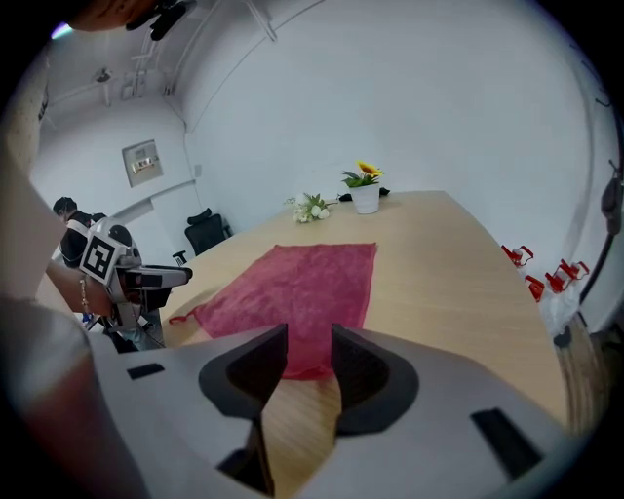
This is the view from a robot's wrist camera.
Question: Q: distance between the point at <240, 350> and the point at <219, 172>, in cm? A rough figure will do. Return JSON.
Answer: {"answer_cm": 194}

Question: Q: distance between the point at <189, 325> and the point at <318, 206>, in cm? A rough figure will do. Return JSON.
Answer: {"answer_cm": 52}

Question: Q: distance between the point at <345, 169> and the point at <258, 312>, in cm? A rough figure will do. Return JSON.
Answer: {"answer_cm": 88}

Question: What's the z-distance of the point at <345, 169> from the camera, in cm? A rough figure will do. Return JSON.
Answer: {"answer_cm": 79}

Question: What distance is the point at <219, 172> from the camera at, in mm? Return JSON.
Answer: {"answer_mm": 1411}

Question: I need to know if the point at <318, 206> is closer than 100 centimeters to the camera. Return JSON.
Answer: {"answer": true}

